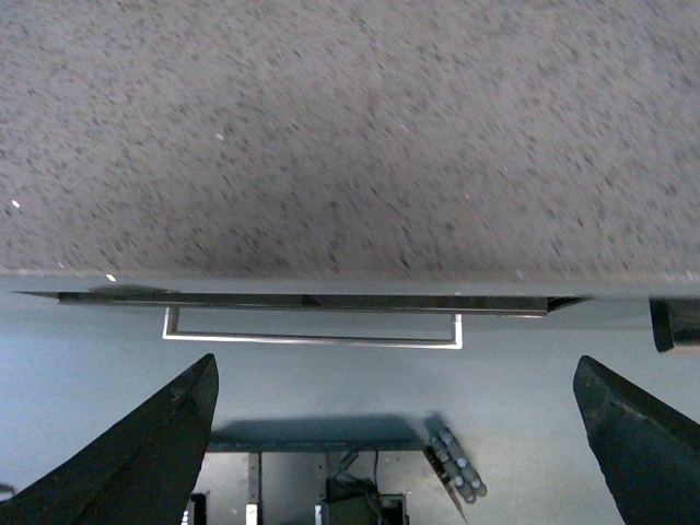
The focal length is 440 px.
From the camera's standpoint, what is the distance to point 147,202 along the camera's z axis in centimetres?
18.7

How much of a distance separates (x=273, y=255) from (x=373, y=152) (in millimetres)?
59

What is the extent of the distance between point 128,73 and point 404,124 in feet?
0.431

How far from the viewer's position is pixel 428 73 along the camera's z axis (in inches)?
7.21

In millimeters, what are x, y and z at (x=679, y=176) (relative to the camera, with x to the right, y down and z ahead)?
(124, -34, 163)

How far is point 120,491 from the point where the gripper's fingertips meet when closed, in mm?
57

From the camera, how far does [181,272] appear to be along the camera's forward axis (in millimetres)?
179

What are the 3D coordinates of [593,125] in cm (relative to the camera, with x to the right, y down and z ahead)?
(9.6, -5.6, 17.0)

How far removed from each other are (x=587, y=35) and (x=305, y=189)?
133 millimetres

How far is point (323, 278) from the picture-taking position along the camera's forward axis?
0.561 feet

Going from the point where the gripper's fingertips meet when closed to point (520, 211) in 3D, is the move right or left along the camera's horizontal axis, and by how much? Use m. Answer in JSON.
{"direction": "right", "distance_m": 0.057}

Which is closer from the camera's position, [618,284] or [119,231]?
[618,284]

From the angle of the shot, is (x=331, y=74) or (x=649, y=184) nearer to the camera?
(x=649, y=184)

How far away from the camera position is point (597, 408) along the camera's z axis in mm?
92

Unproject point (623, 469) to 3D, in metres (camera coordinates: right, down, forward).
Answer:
(0.054, 0.040, 0.085)

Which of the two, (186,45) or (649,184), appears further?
(186,45)

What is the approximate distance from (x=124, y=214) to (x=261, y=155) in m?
0.065

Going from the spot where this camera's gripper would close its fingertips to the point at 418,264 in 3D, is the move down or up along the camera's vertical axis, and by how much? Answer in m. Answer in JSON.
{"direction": "up", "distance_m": 0.024}

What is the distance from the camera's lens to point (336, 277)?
171 millimetres

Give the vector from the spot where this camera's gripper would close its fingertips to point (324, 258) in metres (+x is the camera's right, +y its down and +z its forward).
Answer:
(-0.018, -0.026, 0.073)

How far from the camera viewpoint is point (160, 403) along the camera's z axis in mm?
80

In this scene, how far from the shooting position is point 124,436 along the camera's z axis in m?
0.071

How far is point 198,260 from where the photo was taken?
0.588 feet

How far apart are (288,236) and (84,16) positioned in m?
0.156
